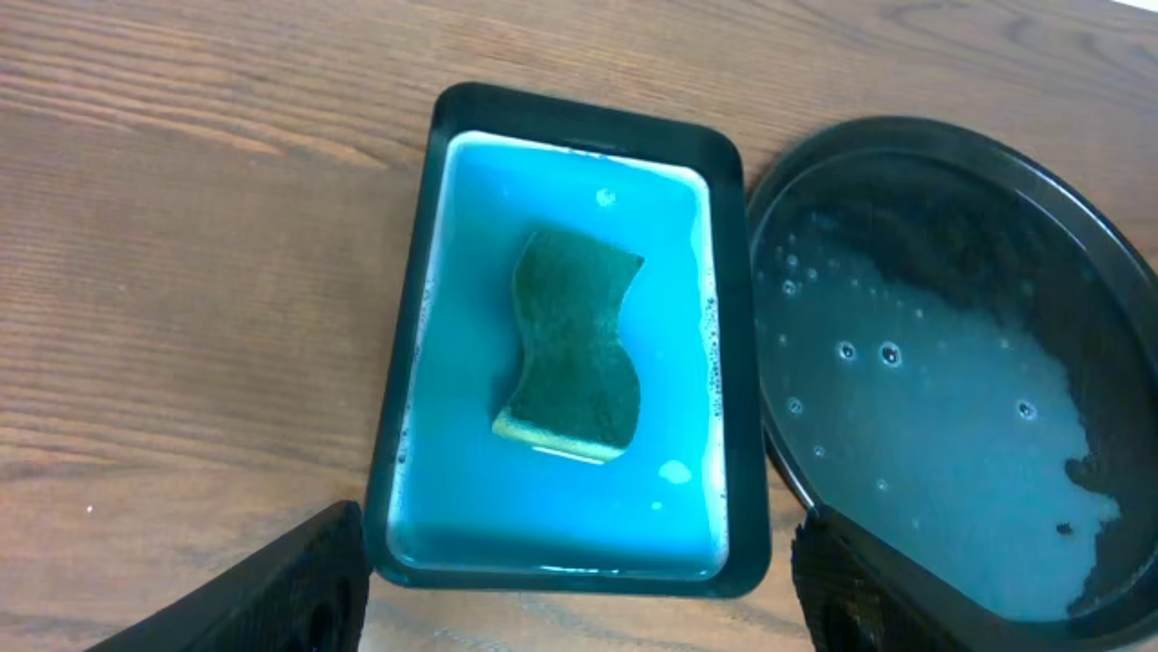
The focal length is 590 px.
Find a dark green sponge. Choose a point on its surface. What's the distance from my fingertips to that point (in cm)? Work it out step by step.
Where the fingertips would meet: pixel (577, 535), depth ≈ 9.5 cm
Dark green sponge: pixel (569, 413), depth ≈ 28.5 cm
Ahead = object depth - fingertip depth = 28.5 - 9.5 = 19.0 cm
Right of the fingertips ≈ -0.6 cm
Down from the fingertips ≈ 0.8 cm
Total distance = √(ahead² + right² + down²) = √(19.0² + (-0.6)² + 0.8²) = 19.0 cm
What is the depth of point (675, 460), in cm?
31.6
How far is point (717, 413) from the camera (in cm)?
32.9
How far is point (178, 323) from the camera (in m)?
0.292
